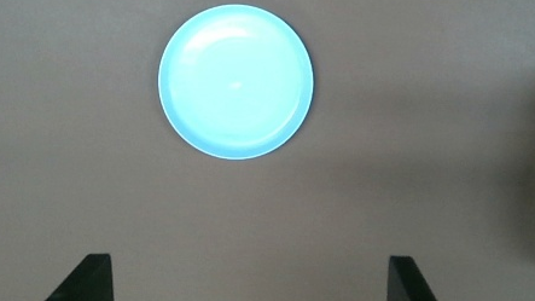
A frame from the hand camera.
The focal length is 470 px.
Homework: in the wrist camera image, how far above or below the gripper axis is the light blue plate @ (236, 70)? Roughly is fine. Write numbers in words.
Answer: Seven centimetres up.
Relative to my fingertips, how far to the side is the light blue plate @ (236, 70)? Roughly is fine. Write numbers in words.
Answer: Four centimetres to the left.
